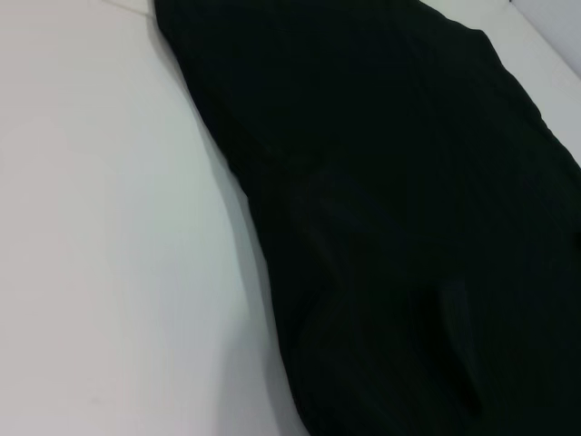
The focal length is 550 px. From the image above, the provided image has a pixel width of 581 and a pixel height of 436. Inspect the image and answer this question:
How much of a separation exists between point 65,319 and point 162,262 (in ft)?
0.167

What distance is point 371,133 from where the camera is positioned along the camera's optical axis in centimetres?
41.2

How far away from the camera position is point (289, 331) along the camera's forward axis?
0.253 metres

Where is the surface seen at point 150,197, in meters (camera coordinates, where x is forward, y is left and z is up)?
(0.263, 0.064, 0.011)

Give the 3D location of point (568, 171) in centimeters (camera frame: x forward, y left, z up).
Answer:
(59.6, -30.3, 5.4)

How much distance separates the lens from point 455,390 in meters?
0.278

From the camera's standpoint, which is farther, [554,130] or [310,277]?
[554,130]

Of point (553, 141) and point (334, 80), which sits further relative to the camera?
point (553, 141)

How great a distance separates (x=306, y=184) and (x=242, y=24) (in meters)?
0.164

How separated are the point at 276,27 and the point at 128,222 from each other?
25.1cm

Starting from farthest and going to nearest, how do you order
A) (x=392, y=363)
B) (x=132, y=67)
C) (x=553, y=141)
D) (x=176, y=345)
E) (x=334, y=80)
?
(x=553, y=141)
(x=334, y=80)
(x=132, y=67)
(x=392, y=363)
(x=176, y=345)

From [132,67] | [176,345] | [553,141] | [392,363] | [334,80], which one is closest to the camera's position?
[176,345]

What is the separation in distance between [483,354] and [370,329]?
3.55 inches

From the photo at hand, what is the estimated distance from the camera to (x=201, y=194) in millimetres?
282

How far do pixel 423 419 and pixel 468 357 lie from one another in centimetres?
4.9

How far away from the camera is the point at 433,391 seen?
0.271m

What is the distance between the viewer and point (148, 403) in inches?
7.78

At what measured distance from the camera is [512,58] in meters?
0.857

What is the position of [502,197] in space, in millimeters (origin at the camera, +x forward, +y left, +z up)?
(467, -183, 20)

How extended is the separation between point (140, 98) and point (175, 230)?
9.2 cm

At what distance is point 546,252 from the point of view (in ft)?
1.466

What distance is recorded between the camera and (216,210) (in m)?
0.281

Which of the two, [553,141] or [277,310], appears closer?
[277,310]
